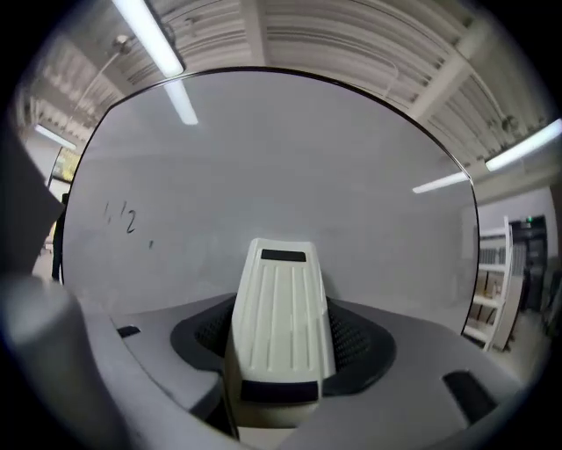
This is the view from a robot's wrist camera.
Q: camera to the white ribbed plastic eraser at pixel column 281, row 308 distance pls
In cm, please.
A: It's 7.1 cm away.
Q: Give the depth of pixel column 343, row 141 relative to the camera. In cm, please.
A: About 12.4 cm.
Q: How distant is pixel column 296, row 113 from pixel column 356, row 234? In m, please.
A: About 0.146 m.
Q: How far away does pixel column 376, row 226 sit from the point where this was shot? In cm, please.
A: 11.8 cm or so.
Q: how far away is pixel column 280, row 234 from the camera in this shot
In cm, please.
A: About 11.3 cm.
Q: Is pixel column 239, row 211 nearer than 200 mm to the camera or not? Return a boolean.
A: true
